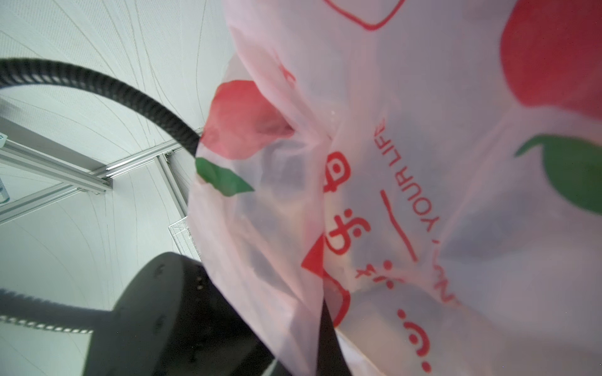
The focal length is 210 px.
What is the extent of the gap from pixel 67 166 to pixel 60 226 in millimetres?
201

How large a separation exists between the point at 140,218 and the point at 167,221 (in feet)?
0.255

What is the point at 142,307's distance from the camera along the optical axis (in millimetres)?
100

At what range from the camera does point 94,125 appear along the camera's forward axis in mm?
509

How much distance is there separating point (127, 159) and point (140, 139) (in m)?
0.095

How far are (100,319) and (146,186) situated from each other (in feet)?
2.353

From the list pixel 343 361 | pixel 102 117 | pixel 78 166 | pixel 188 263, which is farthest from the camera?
pixel 78 166

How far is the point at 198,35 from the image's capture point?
46.3cm

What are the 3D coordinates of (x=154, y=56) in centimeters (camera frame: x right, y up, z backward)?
(-33.1, 25.1, -44.7)

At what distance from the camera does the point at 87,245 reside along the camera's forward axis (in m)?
0.612

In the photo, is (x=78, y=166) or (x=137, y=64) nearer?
(x=137, y=64)

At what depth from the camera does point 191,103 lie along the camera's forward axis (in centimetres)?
61.9

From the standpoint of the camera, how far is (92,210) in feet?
2.080

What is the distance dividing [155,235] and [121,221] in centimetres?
10.9

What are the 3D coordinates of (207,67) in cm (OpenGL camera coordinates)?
(-26.6, 28.1, -54.7)

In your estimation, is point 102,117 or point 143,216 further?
point 143,216

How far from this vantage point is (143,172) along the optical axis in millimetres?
689

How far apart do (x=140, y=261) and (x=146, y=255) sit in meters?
0.020

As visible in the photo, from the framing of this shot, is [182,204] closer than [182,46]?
No

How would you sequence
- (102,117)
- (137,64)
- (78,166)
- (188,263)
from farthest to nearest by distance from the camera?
(78,166)
(102,117)
(137,64)
(188,263)

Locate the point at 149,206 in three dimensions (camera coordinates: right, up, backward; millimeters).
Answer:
(-512, -73, -669)

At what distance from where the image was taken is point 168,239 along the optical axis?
25.88 inches

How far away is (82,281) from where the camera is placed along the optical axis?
0.590 metres
